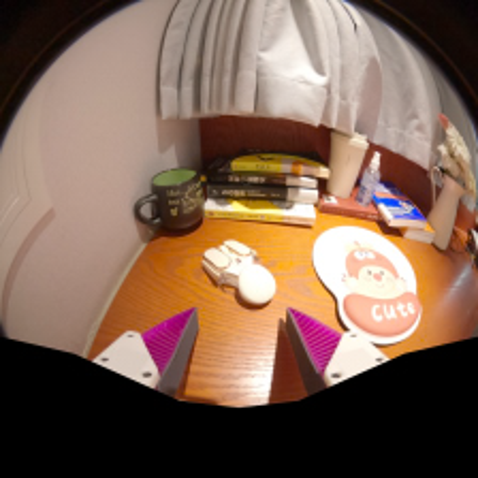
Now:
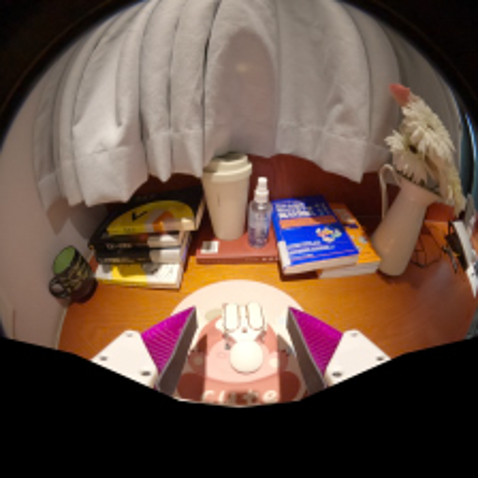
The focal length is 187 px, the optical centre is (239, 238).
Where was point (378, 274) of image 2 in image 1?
[432, 245]
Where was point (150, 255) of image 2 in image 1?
[288, 191]
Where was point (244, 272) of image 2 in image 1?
[357, 223]
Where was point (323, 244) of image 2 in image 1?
[406, 211]
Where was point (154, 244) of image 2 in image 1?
[293, 182]
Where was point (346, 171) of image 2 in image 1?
[421, 161]
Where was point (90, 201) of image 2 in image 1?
[279, 112]
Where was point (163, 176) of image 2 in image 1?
[333, 123]
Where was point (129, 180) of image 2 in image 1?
[321, 112]
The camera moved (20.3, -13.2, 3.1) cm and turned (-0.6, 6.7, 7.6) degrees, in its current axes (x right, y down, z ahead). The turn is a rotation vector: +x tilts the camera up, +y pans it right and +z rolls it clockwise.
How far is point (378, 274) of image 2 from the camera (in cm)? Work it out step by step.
Same point in image 1: (432, 245)
Lens distortion: too large to triangulate
Depth by eye ≈ 32.0 cm
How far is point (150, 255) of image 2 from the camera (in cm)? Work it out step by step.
Same point in image 1: (288, 191)
Lens distortion: too large to triangulate
Depth by eye ≈ 31.6 cm
